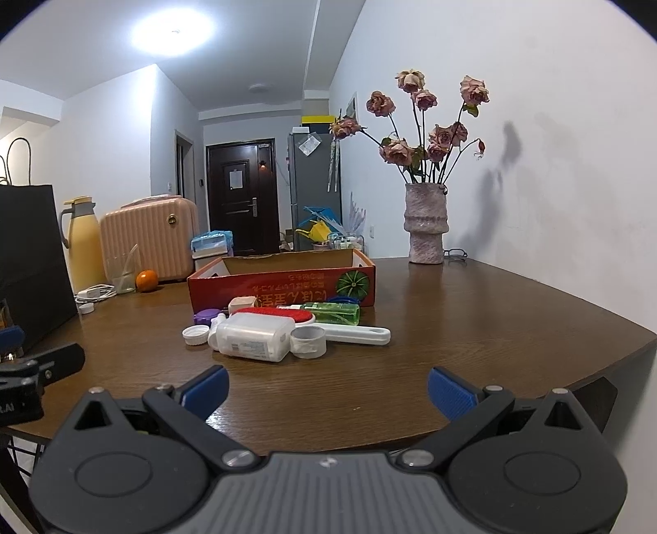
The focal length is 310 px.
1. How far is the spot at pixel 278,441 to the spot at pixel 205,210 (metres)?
4.98
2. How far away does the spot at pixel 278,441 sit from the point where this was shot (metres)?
0.22
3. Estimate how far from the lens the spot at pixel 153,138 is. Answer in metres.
2.44
